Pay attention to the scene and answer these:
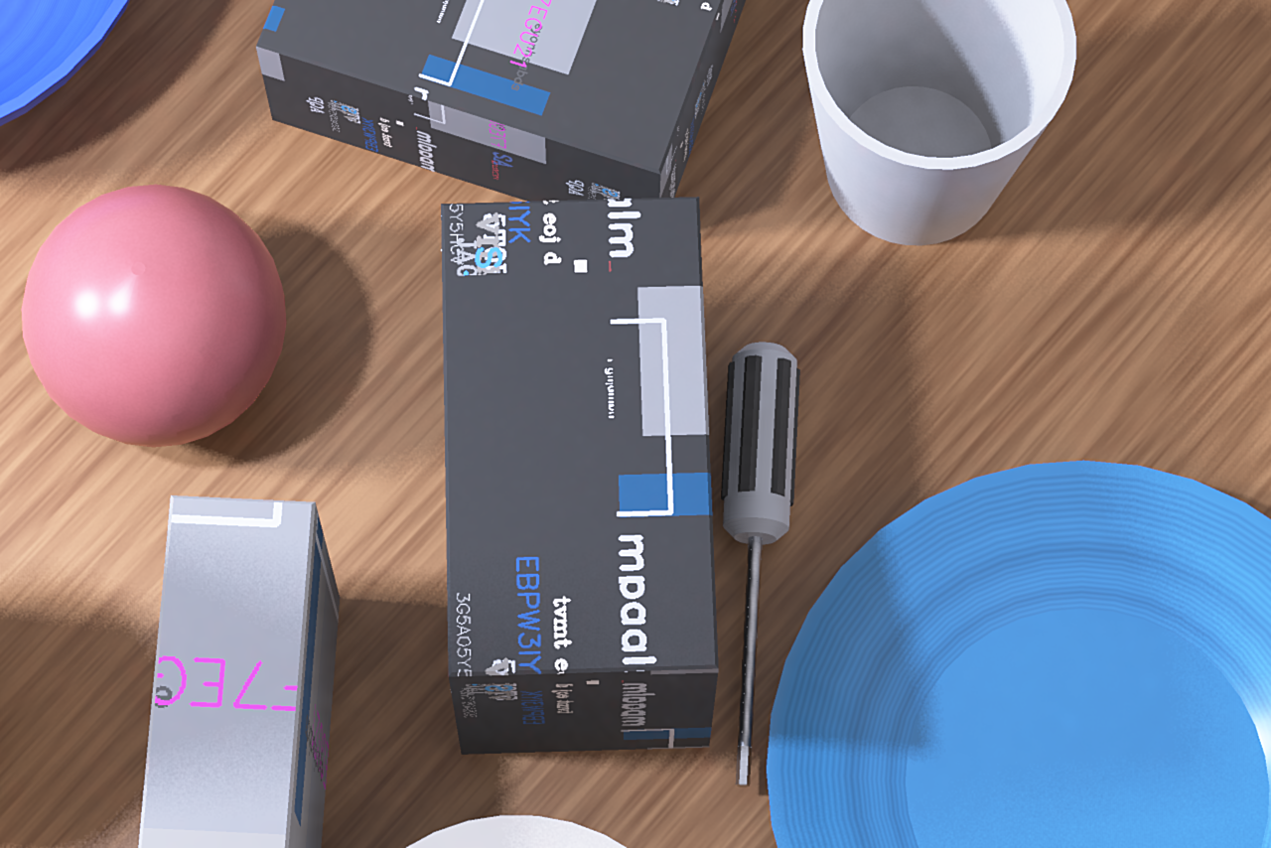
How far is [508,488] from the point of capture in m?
0.846

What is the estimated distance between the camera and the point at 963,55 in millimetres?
943

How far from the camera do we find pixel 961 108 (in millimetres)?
961

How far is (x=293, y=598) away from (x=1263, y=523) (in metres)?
0.253

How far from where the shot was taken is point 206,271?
88.1 cm

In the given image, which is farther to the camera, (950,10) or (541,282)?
(950,10)

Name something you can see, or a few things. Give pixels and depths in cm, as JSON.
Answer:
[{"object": "cup", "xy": [931, 104], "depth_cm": 96.1}, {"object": "ball", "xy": [153, 315], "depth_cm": 87.6}]

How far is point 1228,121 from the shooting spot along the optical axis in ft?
3.165

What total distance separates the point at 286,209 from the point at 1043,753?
247 millimetres

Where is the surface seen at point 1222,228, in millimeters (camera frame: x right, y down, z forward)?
(157, -52, 955)

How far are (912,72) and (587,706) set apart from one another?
8.12 inches

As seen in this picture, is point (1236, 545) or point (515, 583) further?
point (1236, 545)

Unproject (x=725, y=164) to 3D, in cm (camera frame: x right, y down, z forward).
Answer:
(2.4, -7.0, 95.9)

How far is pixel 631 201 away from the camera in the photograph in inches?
34.22

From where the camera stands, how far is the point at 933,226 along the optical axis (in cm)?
93.3

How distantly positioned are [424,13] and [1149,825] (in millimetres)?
278

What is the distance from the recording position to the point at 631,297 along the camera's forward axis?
33.91 inches
